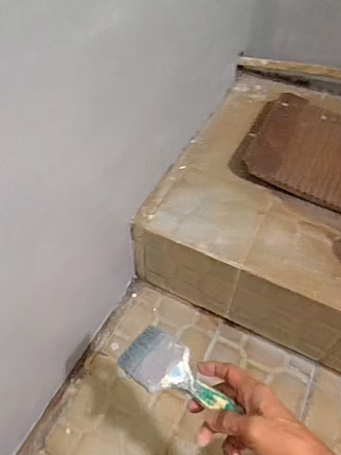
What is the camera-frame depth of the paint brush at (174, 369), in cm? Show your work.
Edge pixels: (140, 333), (242, 412)
True size parallel to the image plane ≈ 16.1 cm
Apparent size = √((242 − 140)² + (412 − 333)²) = 129 px
Focal length ≈ 410 px
Depth = focal length × true size ÷ apparent size = 410 × 16.1 ÷ 129 = 51.2 cm
